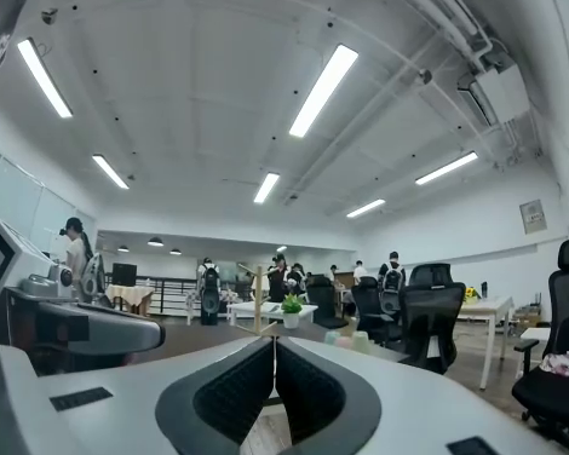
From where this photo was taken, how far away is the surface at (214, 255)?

About 17.6 ft.

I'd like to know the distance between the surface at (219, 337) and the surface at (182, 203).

About 15.2 ft.

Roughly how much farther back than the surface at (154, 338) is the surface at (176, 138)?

About 10.1 ft.

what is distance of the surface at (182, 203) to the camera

About 15.0 ft.

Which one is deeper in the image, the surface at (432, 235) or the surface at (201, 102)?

The surface at (432, 235).

